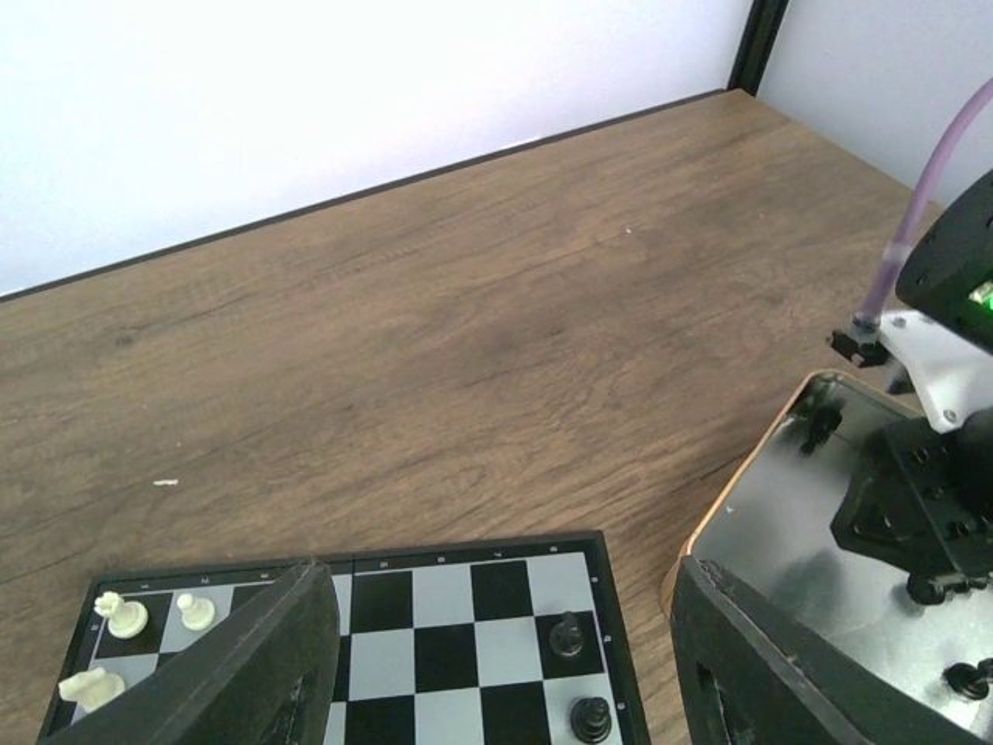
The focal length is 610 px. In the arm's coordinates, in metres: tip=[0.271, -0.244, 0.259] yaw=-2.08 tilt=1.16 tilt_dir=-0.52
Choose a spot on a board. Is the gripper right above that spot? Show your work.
Board: at (446, 658)
Where the gripper would land: below the picture
Gap right in the picture ≈ -0.025 m
Gap up in the picture ≈ 0.061 m
Picture right, in the arm's axes = (cos(yaw), sin(yaw)) = (cos(-2.08), sin(-2.08)) = (-0.487, -0.873)
Picture up, in the arm's axes = (-sin(yaw), cos(yaw)) = (0.873, -0.487)
Move = gap right * picture right + gap up * picture up = -0.025 * (-0.487, -0.873) + 0.061 * (0.873, -0.487) = (0.065, -0.008) m
Target = tip + move = (0.271, -0.244) + (0.065, -0.008) = (0.336, -0.252) m
Distance to move = sqrt(0.065^2 + (-0.008)^2) = 0.065 m
Lined up (within 0.02 m)? 0.065 >= 0.02, so no
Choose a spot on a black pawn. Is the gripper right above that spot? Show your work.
Black pawn: at (591, 720)
Where the gripper would land: below the picture
Gap right in the picture ≈ 0.046 m
Gap up in the picture ≈ 0.031 m
Picture right, in the arm's axes = (cos(yaw), sin(yaw)) = (cos(-2.08), sin(-2.08)) = (-0.487, -0.873)
Picture up, in the arm's axes = (-sin(yaw), cos(yaw)) = (0.873, -0.487)
Move = gap right * picture right + gap up * picture up = 0.046 * (-0.487, -0.873) + 0.031 * (0.873, -0.487) = (0.005, -0.055) m
Target = tip + move = (0.271, -0.244) + (0.005, -0.055) = (0.276, -0.299) m
Distance to move = sqrt(0.005^2 + (-0.055)^2) = 0.055 m
Lined up (within 0.02 m)? 0.055 >= 0.02, so no
